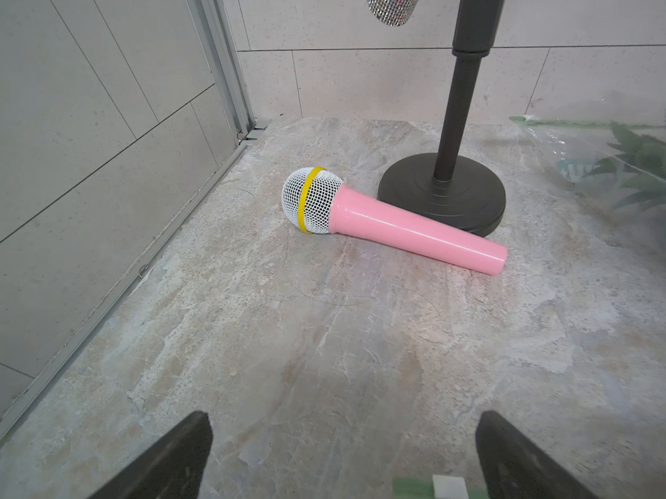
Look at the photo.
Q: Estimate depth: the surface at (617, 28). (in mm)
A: 280 millimetres
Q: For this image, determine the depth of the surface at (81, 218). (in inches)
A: 10.1 inches
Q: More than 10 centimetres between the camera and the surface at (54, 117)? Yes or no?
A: yes
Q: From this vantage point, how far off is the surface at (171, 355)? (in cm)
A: 18.3 centimetres
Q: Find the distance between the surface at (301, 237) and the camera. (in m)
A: 0.242 metres
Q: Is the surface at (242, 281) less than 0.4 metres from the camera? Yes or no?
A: yes
